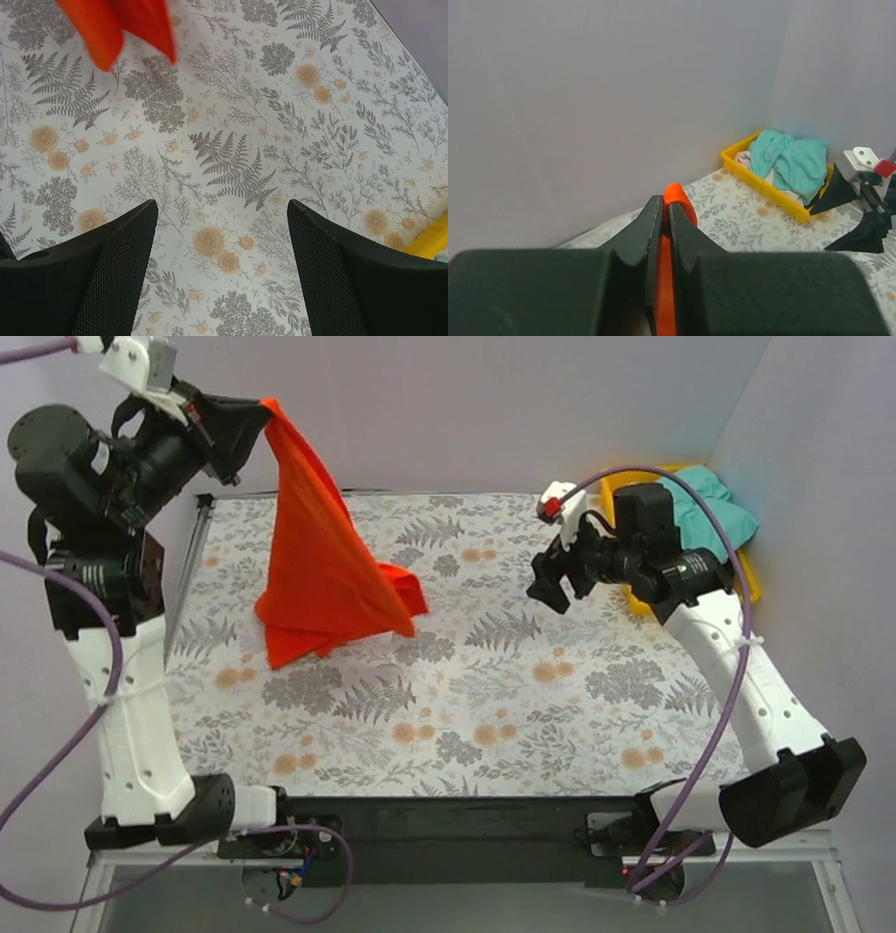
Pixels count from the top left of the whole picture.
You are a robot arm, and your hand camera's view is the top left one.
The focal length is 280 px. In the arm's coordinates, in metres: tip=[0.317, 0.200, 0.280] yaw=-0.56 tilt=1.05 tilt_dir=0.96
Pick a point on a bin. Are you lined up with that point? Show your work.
Bin: pixel (430, 241)
Spot straight below the gripper: (208, 215)
Gap right in the picture ≈ 0.315 m
Gap up in the picture ≈ -0.036 m
Picture right, in the arm's axes = (cos(yaw), sin(yaw)) = (cos(-0.56), sin(-0.56)) = (0.847, -0.531)
Picture up, in the arm's axes = (-sin(yaw), cos(yaw)) = (0.531, 0.847)
Move = gap right × picture right + gap up × picture up = 0.315 × (0.847, -0.531) + (-0.036) × (0.531, 0.847) = (0.248, -0.198) m
Goal = tip + move = (0.317, 0.200) + (0.248, -0.198) = (0.565, 0.002) m
Distance to move = √(0.248² + (-0.198)²) = 0.317 m
Lined up (within 0.02 m)? 0.317 ≥ 0.02, so no
